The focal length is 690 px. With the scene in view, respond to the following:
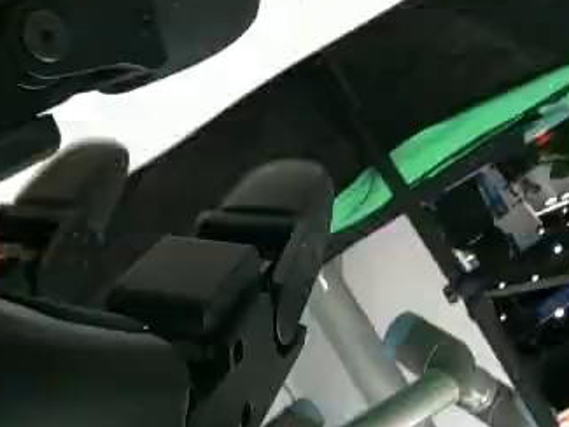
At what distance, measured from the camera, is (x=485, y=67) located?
95.5 cm

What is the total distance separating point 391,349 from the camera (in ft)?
5.036

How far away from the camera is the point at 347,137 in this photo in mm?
927

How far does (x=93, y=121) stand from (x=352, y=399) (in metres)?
1.395

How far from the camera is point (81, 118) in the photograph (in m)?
0.414

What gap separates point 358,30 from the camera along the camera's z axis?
952 millimetres

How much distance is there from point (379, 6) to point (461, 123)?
453mm

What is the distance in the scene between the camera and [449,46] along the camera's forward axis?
0.957 metres

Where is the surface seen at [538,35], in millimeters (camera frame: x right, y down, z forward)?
(343, -243, 969)

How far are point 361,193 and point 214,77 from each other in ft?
1.529

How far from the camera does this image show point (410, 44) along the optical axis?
0.955 meters

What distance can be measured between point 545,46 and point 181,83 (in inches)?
26.50

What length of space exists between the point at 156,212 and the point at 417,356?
0.786 m

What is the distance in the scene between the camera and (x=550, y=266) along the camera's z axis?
543.6 centimetres

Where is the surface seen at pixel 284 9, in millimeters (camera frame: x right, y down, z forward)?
(0, -136, 453)

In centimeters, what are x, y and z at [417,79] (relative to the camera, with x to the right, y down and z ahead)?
(17.7, -18.2, 94.6)

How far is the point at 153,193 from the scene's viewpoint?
0.875 meters

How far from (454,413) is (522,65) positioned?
1026 millimetres
